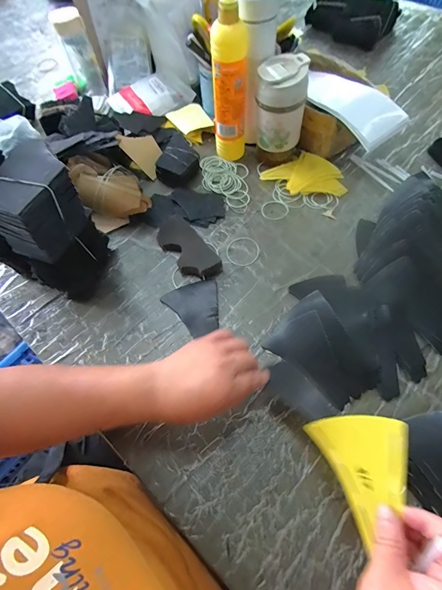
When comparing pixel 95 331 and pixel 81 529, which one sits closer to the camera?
pixel 81 529

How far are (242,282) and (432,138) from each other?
481 mm

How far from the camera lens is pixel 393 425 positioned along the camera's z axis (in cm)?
26.7

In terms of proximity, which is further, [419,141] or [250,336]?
[419,141]

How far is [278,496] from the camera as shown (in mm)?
348

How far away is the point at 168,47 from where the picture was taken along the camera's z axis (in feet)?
2.007

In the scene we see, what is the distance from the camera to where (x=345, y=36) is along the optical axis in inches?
29.90

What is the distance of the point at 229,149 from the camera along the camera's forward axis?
0.599 meters

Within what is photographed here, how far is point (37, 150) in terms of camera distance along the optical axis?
0.349m

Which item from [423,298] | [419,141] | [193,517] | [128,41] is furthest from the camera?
[128,41]

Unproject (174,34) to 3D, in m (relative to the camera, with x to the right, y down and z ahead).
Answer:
(-0.084, -0.467, 0.568)

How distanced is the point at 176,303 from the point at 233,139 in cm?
32.9

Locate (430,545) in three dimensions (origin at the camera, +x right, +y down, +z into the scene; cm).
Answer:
(15.2, 18.2, 23.0)

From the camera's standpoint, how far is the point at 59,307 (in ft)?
1.564

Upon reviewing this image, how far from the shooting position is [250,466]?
36.4 cm

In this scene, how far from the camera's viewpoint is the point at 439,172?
22.14 inches

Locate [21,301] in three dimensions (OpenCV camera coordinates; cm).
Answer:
(-30.5, 0.9, 48.5)

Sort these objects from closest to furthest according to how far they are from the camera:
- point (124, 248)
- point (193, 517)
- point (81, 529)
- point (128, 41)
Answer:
point (81, 529) → point (193, 517) → point (124, 248) → point (128, 41)

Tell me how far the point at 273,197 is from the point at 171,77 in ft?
1.215

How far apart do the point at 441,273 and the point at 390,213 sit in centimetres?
11.6

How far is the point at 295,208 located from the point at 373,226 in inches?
5.14

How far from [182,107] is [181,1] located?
17.3cm

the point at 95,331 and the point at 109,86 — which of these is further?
the point at 109,86
